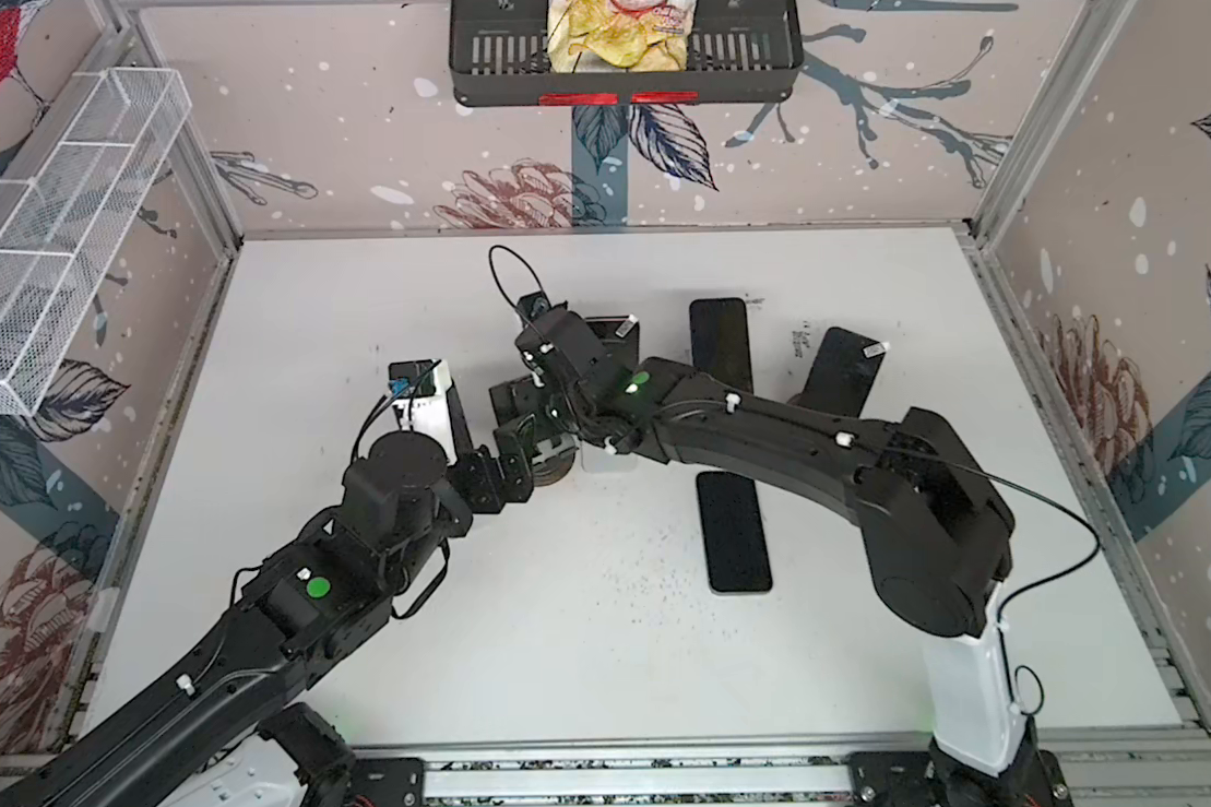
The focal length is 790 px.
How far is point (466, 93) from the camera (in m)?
0.943
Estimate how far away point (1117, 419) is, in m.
0.986
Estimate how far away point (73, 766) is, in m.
0.444
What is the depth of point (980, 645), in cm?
53.0
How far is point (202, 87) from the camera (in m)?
1.076
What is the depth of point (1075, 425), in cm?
106.4
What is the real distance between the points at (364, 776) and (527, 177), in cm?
79.7
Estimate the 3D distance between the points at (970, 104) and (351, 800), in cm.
112.1
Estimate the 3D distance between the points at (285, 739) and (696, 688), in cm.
41.0
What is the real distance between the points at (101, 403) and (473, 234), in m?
0.564
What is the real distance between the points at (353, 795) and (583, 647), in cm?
25.8
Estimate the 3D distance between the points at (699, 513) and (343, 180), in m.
0.711
